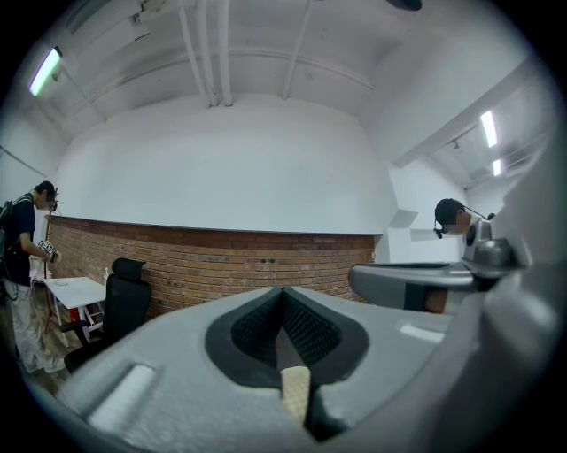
If you measured straight from pixel (243, 188) to pixel (345, 265) with a ruler, what would you get? Answer in inches. 44.4 inches
Let me know the depth of pixel (374, 255). Answer in inches. 48.9 inches
Work out whether pixel (345, 265) or pixel (243, 188) is the more distant one. Pixel (345, 265)
How far away does pixel (395, 158) sit from the point where this was shot? Answer in inches. 42.3 inches
What is the depth value of pixel (327, 210)? Answer in inches. 42.7 inches
Tell me the distance from the viewpoint to pixel (287, 136). Answer in inches. 45.5 inches
